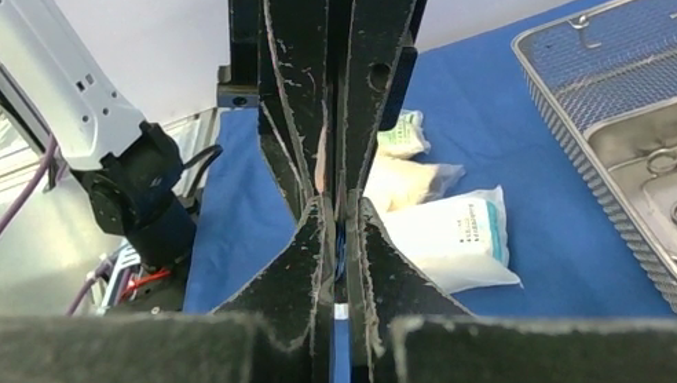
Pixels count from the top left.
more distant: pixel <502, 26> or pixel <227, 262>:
pixel <502, 26>
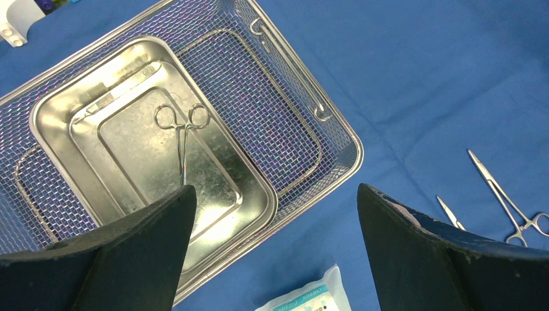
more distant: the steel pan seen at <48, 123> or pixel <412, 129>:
pixel <412, 129>
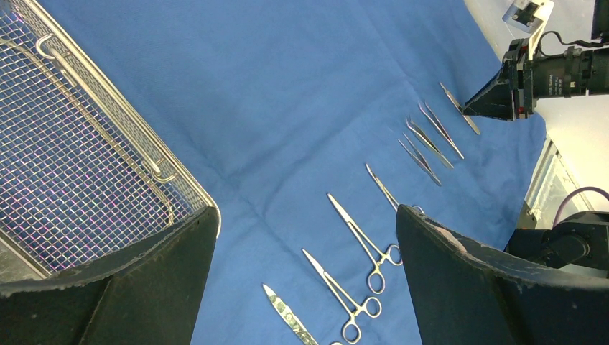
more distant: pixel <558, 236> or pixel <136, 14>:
pixel <558, 236>
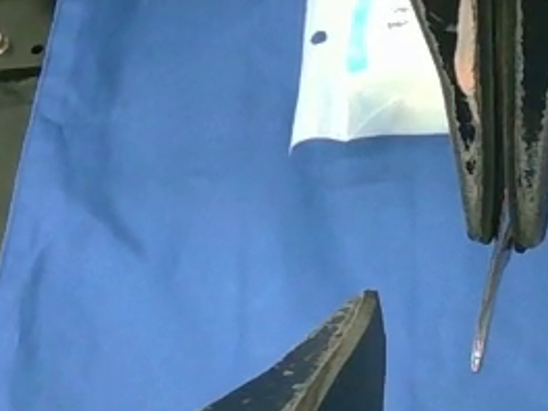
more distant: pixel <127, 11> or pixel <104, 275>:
pixel <127, 11>
